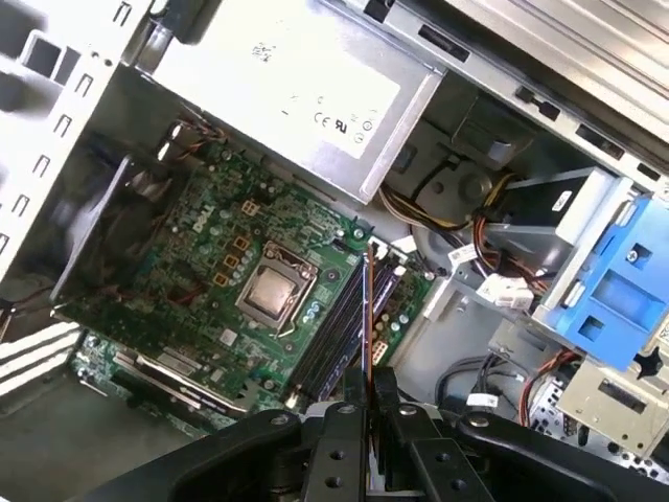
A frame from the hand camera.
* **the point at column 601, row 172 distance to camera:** 21.3 centimeters.
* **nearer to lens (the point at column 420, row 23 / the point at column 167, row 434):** The point at column 420, row 23.
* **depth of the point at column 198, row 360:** 32.7 centimeters.
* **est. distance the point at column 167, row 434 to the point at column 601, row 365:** 34.4 centimeters.
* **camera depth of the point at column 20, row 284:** 22.8 centimeters.
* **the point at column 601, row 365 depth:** 22.1 centimeters.
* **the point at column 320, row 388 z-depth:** 36.4 centimeters.
